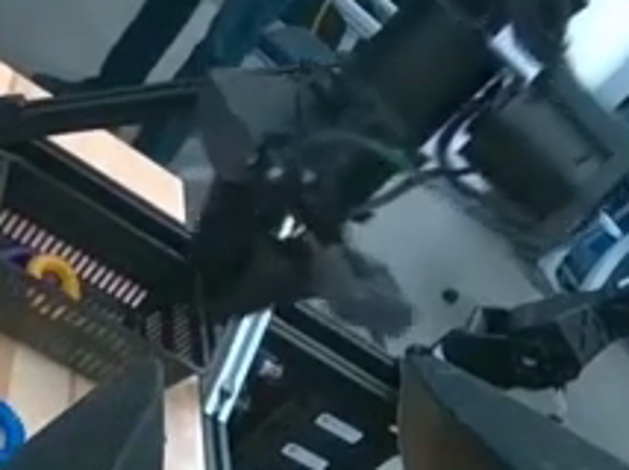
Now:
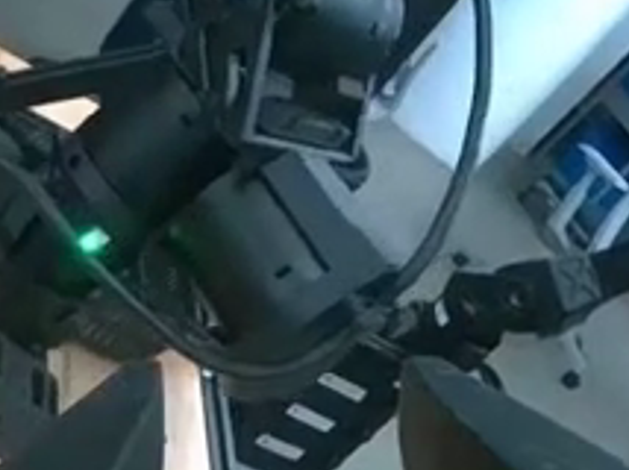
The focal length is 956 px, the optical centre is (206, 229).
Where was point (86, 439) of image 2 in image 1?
on the gripper
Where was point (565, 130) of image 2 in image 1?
hidden
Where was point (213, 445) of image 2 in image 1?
out of view
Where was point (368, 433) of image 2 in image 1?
out of view
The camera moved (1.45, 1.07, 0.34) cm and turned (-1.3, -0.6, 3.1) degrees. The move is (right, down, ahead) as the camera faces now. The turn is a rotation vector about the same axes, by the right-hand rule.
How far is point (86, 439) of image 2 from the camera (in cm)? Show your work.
Same point in image 1: it moves with the camera, so can't triangulate
Estimated depth: about 8.2 cm
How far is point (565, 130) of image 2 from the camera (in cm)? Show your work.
Same point in image 1: hidden, so can't triangulate
Estimated depth: about 469.0 cm
